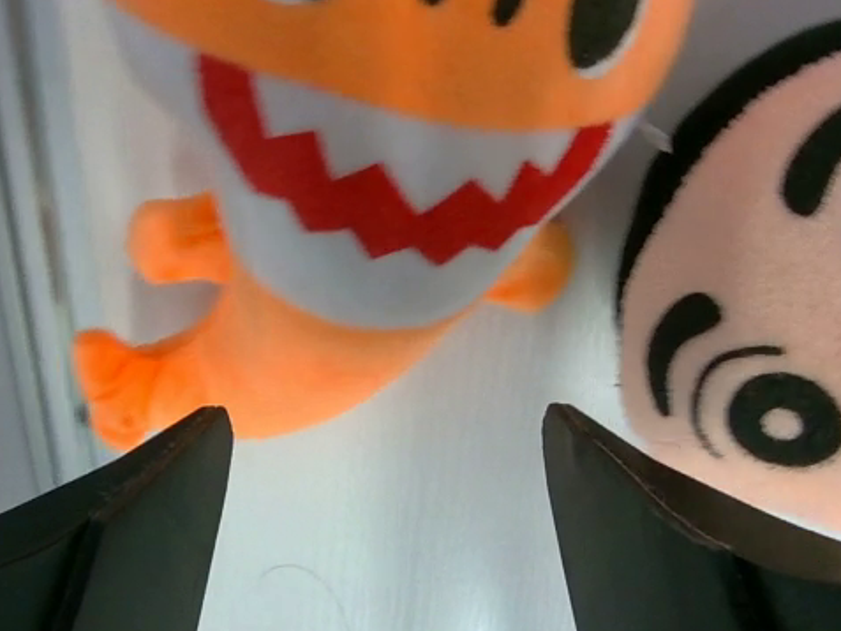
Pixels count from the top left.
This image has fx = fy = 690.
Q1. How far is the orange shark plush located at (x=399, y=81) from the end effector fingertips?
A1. Approximately 7.2 centimeters.

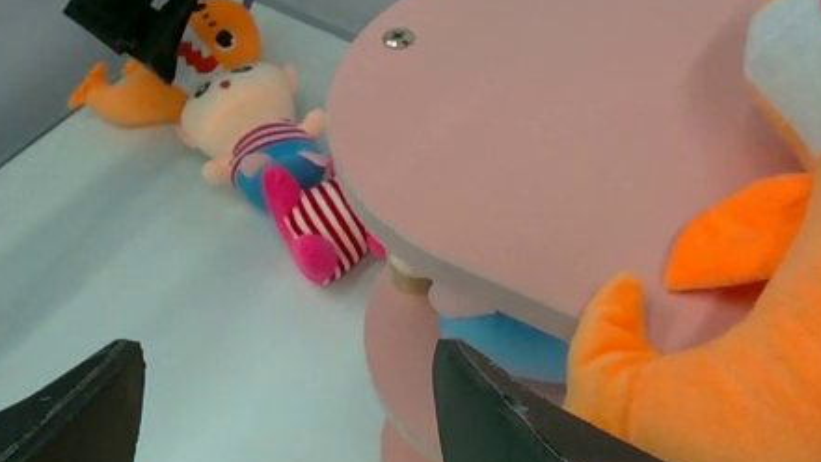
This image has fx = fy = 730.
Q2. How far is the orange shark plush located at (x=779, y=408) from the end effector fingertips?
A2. Approximately 10.8 centimeters.

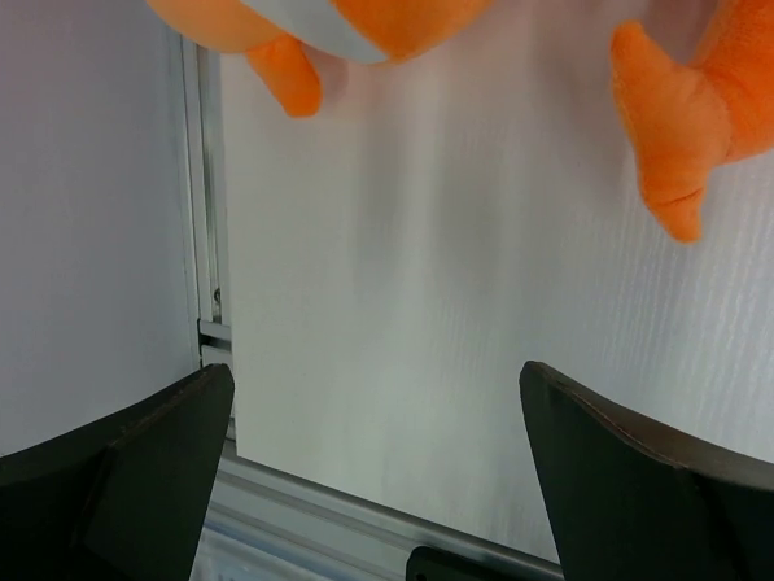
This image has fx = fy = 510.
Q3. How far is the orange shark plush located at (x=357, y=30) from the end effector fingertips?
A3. Approximately 10.5 centimeters.

